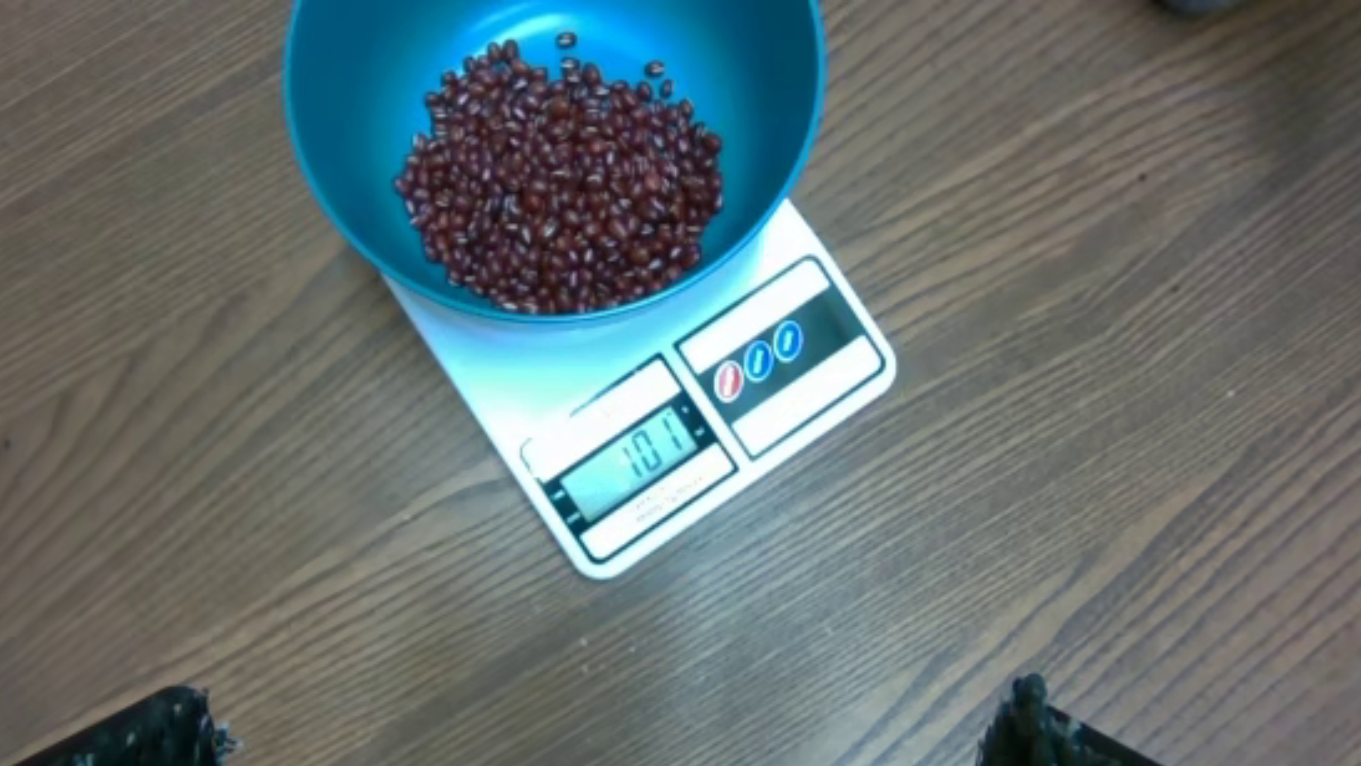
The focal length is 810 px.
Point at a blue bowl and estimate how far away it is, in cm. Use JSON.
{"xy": [740, 48], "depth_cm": 29.2}
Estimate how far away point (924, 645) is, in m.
0.32
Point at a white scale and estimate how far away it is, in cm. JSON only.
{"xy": [645, 409], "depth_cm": 31.5}
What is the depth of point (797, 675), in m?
0.32
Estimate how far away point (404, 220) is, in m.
0.30
